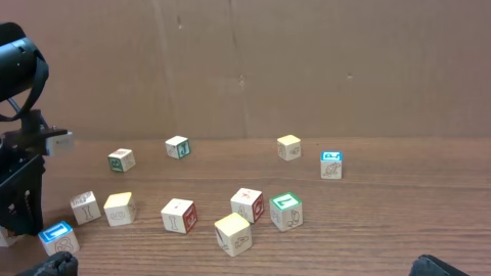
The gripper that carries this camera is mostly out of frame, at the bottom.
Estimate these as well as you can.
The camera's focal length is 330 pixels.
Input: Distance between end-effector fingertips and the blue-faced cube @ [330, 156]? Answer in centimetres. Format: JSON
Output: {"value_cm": 40.2}
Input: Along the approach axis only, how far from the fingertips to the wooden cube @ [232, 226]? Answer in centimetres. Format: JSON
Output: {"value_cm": 22.3}
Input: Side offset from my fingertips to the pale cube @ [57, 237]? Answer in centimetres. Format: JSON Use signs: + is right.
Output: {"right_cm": -22.1}
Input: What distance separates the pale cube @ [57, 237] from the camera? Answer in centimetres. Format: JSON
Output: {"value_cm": 37.2}
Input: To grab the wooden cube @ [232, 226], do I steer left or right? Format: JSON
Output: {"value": "left"}
